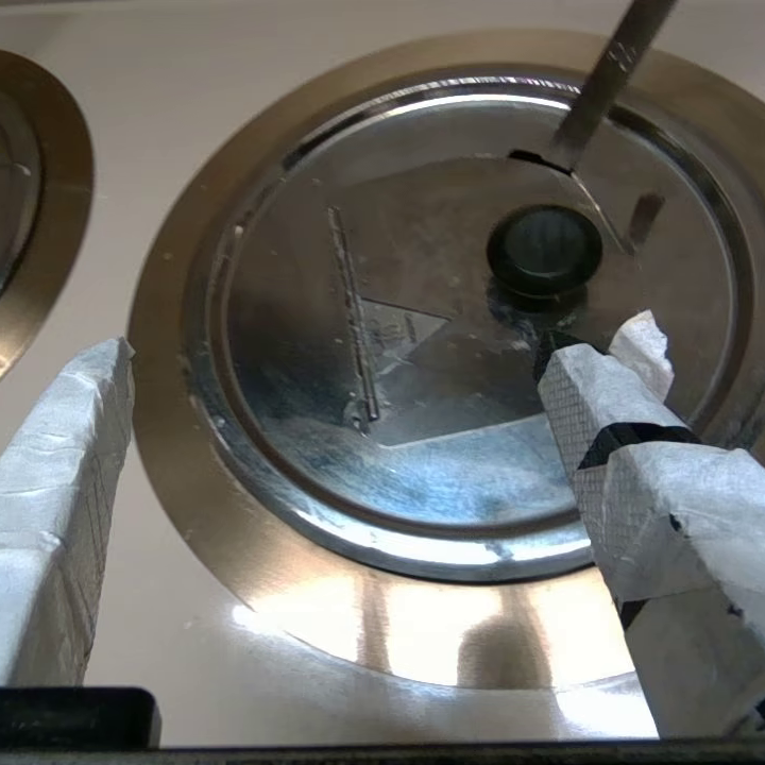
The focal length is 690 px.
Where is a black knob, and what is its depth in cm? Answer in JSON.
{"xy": [543, 250], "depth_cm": 26.4}
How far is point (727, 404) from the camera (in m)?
0.232
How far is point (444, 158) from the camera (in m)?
0.305
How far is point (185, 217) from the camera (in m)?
0.328
